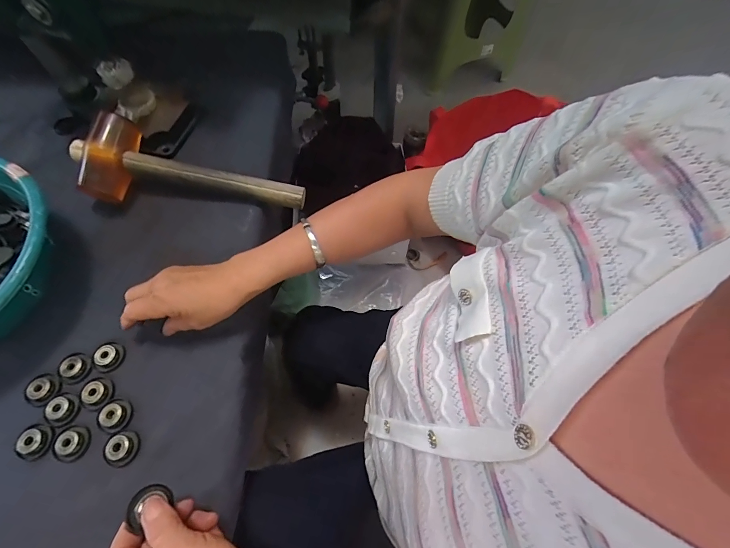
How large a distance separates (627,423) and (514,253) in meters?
0.113

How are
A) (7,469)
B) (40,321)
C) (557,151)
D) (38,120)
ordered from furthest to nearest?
(38,120) → (40,321) → (7,469) → (557,151)

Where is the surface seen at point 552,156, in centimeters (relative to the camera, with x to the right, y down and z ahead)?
(11.7, -7.3, 21.8)

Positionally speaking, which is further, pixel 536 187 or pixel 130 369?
pixel 130 369

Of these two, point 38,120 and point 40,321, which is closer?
point 40,321

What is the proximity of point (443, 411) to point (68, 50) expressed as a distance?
631mm

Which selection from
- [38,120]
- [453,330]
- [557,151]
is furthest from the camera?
[38,120]

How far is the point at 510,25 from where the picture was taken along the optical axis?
1.355m

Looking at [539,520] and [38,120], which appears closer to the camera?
[539,520]

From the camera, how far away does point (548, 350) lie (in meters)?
0.184

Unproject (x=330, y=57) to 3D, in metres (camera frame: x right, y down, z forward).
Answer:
(-0.096, -0.594, 0.955)

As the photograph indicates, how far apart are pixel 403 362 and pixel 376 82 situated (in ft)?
2.885

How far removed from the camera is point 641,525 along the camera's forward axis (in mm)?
144

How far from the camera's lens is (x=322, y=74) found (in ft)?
3.335

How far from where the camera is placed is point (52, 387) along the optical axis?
370 mm

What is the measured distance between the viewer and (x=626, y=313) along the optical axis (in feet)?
0.534

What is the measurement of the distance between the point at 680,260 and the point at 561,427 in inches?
3.69

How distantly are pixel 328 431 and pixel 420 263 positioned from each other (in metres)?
0.504

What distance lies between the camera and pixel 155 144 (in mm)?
513

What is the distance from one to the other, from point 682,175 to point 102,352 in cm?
50.5

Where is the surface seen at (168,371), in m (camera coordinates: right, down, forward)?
(-0.218, 0.108, 0.387)

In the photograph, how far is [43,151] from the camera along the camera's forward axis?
1.662 ft

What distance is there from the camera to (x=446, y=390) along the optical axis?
0.245 m
